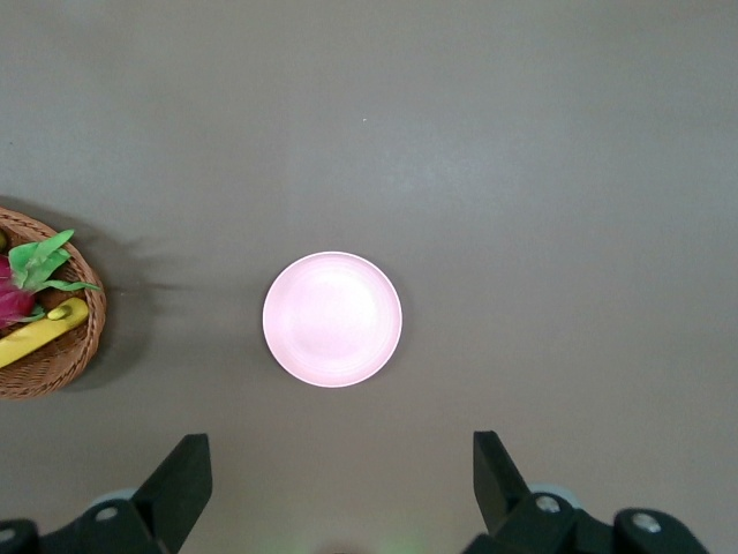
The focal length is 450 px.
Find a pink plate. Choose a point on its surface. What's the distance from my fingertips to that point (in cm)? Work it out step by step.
Where the fingertips would meet: pixel (342, 441), depth ≈ 16.4 cm
Pink plate: pixel (332, 320), depth ≈ 65.2 cm
Forward = object depth − fingertip depth = 65.2 − 16.4 = 48.8 cm
Right of the fingertips ≈ -4.6 cm
Down from the fingertips ≈ 0.1 cm
Distance = √(forward² + right² + down²) = √(48.8² + (-4.6)² + 0.1²) = 49.0 cm
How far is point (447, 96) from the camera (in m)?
0.626
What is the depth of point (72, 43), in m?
0.596
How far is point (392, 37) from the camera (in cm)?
61.3
